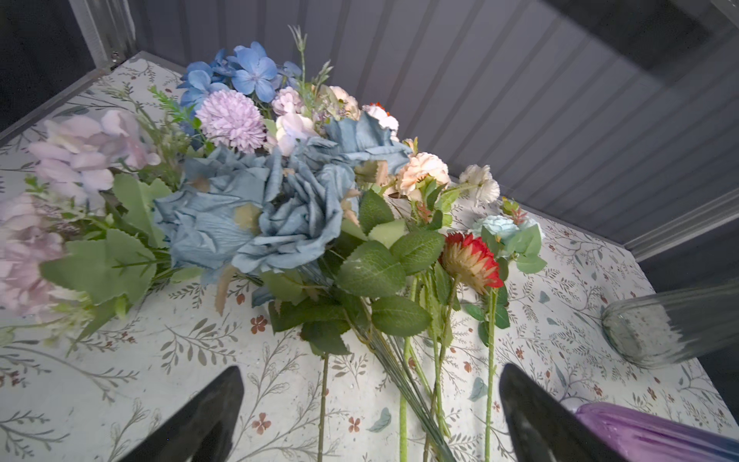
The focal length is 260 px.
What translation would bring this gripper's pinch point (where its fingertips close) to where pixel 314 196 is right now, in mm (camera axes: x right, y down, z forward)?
(-35, -72, 74)

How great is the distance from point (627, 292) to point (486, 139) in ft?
1.430

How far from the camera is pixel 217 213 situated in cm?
15.4

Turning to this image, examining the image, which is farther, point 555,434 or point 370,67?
point 370,67

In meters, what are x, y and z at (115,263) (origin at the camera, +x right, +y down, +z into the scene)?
(-0.166, 0.019, 0.168)

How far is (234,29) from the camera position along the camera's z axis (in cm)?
40.0

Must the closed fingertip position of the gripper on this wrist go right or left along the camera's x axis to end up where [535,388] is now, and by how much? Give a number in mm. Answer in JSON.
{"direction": "right", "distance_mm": 52}

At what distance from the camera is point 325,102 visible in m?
0.268

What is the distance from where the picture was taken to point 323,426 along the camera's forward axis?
0.237 m

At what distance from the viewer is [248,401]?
8.89 inches

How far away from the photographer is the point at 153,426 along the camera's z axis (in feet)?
0.646

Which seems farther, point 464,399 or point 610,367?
point 610,367

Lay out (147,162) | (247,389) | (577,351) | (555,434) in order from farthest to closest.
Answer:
1. (577,351)
2. (247,389)
3. (147,162)
4. (555,434)

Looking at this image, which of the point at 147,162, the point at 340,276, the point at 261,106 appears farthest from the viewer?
the point at 261,106

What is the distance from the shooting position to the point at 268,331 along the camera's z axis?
26.1 centimetres

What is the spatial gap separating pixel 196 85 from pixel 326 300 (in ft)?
0.832

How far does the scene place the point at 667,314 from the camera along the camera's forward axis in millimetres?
390

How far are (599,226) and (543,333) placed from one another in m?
0.450

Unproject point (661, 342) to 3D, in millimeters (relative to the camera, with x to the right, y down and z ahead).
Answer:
(444, 158, 394)

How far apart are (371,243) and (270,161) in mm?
85

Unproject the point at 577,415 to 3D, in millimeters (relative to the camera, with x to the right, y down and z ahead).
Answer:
(254, 211, 317)

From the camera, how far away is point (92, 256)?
0.520 feet

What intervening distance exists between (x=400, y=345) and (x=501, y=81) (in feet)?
1.377

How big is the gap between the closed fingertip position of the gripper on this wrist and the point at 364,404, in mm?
197

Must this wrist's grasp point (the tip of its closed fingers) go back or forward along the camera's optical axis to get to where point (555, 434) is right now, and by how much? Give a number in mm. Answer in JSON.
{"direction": "back", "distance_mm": 28}

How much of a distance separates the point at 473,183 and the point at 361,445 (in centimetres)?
41.7

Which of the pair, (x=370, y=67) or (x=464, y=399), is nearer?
(x=464, y=399)
